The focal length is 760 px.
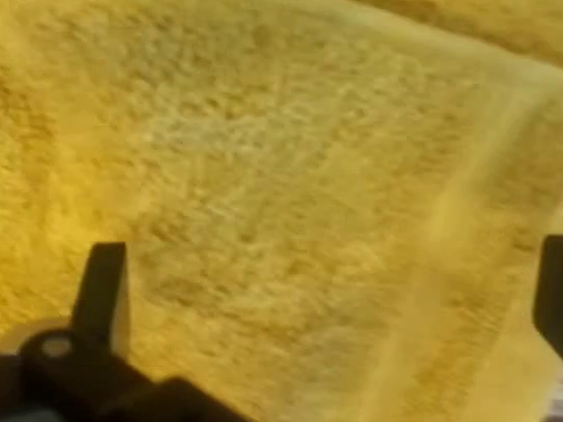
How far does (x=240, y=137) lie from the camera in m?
0.16

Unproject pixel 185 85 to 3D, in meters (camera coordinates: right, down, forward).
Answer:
(-0.020, -0.026, 0.156)

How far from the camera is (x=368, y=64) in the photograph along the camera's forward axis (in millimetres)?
158

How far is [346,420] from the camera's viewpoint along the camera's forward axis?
0.640 feet

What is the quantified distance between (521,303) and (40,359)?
0.386 ft

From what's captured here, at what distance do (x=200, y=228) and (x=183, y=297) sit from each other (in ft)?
0.06

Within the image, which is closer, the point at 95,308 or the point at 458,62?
the point at 95,308

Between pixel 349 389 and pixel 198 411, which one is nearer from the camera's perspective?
pixel 198 411

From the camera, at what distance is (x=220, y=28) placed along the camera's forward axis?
152 mm

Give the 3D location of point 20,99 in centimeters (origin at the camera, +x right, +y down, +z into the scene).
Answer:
(-5.6, -2.4, 15.7)

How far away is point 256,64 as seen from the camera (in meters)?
0.16

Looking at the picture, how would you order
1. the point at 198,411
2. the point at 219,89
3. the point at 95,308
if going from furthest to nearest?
the point at 219,89 → the point at 95,308 → the point at 198,411

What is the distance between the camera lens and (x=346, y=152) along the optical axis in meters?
0.17

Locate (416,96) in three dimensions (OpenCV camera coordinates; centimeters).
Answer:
(2.8, -2.4, 16.2)

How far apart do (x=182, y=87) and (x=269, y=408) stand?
8.5 centimetres

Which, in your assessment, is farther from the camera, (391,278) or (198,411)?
(391,278)

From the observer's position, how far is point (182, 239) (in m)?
0.17

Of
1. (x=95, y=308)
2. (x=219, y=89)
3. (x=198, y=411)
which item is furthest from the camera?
(x=219, y=89)

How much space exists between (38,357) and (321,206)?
3.12 inches

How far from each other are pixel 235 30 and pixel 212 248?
50 millimetres

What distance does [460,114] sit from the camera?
0.16 m

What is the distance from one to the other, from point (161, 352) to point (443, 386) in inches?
2.73

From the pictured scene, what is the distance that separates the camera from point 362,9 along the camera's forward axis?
0.15 meters
